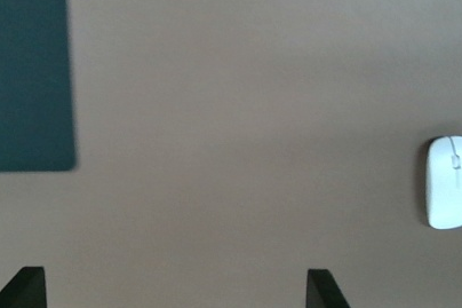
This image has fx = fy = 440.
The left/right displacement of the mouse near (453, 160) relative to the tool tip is 28.9 cm to the right.
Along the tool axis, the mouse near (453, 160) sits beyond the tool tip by 33.0 cm.
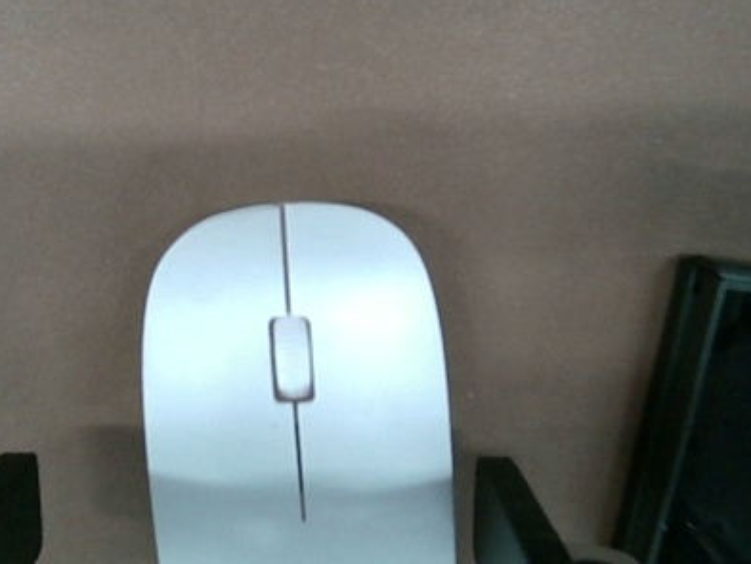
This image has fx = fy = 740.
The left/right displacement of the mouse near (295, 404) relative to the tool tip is 0.9 cm to the right.
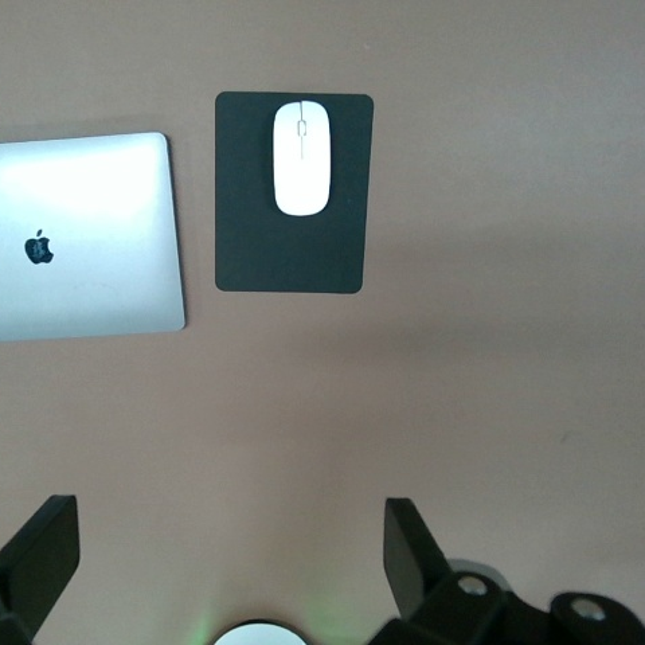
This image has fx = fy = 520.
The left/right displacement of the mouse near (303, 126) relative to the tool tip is 4.9 cm to the right.
